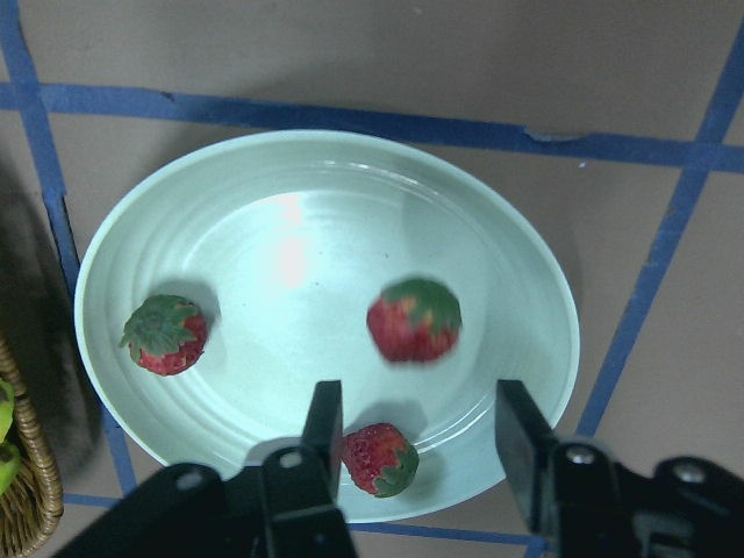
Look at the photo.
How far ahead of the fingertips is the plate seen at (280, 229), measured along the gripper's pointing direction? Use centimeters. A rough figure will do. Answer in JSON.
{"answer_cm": 5}

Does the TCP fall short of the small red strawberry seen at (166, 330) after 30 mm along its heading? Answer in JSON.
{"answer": true}

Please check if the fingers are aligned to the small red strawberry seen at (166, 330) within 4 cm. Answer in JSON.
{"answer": false}

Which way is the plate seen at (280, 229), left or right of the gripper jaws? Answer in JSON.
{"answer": "left"}

